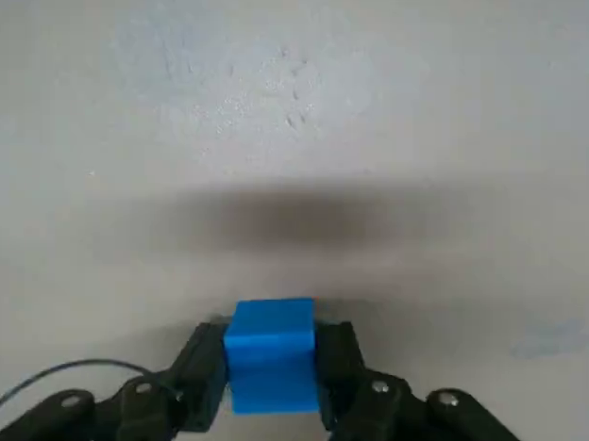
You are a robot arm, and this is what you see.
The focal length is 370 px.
What's the camera depth reading for the blue magnetic block at (270, 354)? Round it. Tell me briefly.
Answer:
Estimated at 13 centimeters.
From where this photo was taken, how far away is the point at (488, 406)? Round it. Tell me briefly.
Answer:
Somewhere near 18 centimeters.
How far is the point at (287, 264) from me, looking through this camera? Round it. Answer in a sentence.
Answer:
I'd say 17 centimeters.
I need the actual distance from the point at (304, 198) to the point at (553, 389), not the on-screen one. Round it. Answer in a sentence.
Answer:
It comes to 16 centimeters.
